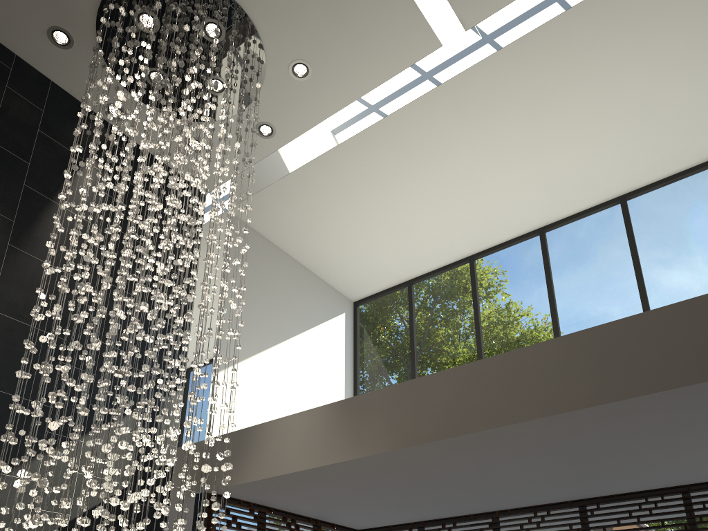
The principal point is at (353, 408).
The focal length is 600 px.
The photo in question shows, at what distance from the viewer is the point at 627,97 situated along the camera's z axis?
516 centimetres

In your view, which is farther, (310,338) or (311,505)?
(310,338)

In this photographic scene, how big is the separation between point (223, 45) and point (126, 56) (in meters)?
0.80

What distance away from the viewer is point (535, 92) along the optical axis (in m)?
5.11

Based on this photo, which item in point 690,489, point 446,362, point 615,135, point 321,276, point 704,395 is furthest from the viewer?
point 321,276

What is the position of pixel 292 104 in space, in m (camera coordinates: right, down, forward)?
(-0.54, -2.67, 5.22)

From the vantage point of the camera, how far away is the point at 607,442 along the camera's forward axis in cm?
402

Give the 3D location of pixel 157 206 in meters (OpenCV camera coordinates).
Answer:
(-1.19, -1.23, 3.61)

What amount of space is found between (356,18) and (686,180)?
3.64 metres

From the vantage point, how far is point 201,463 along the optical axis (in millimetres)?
5387

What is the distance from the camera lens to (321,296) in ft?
24.9

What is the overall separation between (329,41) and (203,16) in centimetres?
97

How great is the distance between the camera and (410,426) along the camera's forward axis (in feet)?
13.6

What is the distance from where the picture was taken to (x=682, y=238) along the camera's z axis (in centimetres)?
577

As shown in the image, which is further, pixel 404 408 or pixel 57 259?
pixel 57 259

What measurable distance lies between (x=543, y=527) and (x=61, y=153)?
5.36 m

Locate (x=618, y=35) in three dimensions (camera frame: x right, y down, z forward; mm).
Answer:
(2058, -2904, 4640)

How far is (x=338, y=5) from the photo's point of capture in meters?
4.43

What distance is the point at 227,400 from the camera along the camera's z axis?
5.83m

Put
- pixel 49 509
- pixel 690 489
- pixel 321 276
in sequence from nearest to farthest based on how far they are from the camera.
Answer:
pixel 49 509
pixel 690 489
pixel 321 276

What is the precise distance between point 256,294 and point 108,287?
3.26 metres

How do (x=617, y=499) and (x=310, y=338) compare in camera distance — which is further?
(x=310, y=338)

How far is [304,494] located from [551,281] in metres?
3.53
